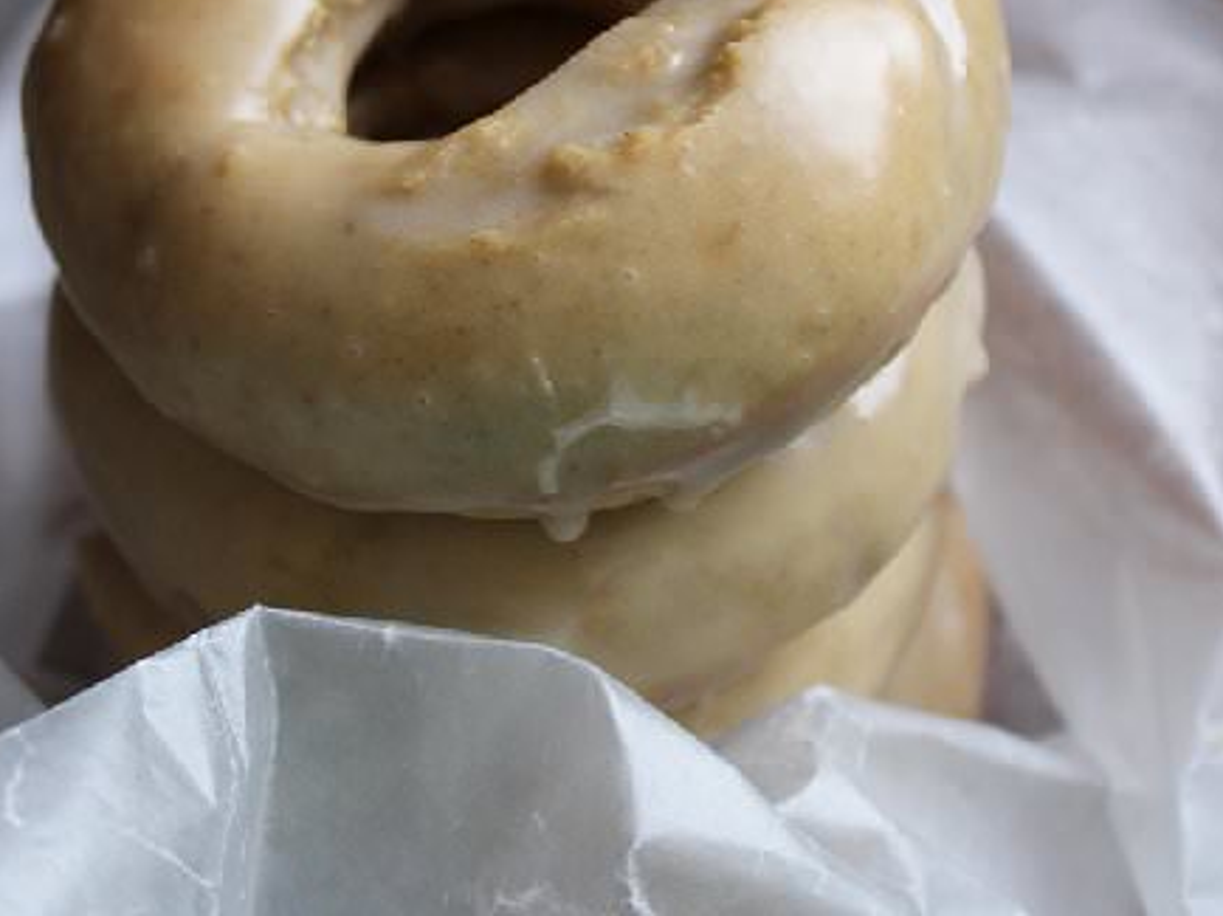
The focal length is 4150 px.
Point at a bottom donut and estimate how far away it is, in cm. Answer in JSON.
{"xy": [841, 649], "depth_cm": 38.4}
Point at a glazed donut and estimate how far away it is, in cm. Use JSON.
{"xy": [550, 204], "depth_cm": 33.8}
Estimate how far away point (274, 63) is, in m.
0.357
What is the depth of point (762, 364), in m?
0.339
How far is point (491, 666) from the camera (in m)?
0.349
